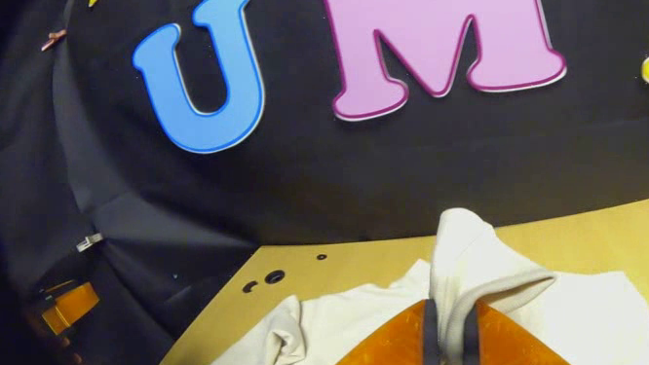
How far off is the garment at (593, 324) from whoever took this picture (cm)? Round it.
24cm

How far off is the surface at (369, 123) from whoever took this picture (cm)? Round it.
48cm

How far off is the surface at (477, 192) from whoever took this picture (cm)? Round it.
52cm

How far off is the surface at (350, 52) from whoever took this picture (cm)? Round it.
42cm

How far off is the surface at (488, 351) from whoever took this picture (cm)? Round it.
8cm

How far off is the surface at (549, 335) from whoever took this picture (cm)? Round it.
27cm

